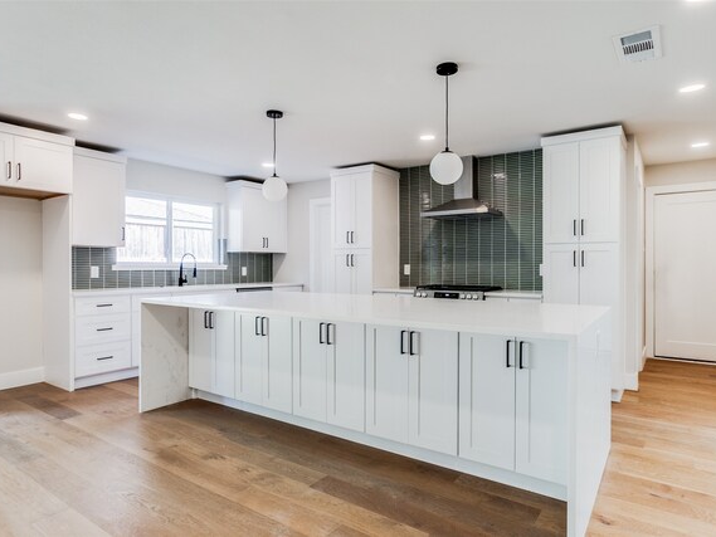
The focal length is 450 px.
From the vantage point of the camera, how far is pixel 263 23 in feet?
7.21

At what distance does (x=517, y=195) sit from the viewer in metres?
4.87

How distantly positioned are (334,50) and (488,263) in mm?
3260

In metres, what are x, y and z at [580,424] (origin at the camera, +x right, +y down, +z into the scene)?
(0.89, 0.62, 1.79)

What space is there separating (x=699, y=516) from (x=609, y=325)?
996 mm

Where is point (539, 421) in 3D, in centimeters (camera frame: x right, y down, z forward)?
(88, 75, 218)

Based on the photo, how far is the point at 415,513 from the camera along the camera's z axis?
2.07 m

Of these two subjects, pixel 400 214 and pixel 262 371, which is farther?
pixel 400 214

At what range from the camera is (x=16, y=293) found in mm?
4155

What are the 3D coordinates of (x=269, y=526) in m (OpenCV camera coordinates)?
(-0.39, 1.13, 1.95)

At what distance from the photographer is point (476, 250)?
516 centimetres

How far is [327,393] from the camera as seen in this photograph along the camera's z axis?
9.52 feet

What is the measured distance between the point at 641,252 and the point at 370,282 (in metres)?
3.05

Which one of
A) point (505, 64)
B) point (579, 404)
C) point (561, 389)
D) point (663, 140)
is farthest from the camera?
point (663, 140)

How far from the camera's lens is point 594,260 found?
391cm

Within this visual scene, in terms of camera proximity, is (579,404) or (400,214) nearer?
(579,404)

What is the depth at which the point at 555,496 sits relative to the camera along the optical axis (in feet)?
7.32

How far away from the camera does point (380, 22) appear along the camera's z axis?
2190 mm

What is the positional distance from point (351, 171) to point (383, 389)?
3.31m

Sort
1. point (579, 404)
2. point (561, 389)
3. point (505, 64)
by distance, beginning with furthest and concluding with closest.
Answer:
1. point (505, 64)
2. point (561, 389)
3. point (579, 404)

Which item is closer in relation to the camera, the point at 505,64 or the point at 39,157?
the point at 505,64

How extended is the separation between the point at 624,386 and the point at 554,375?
258 cm

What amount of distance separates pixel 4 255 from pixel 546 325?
15.1ft
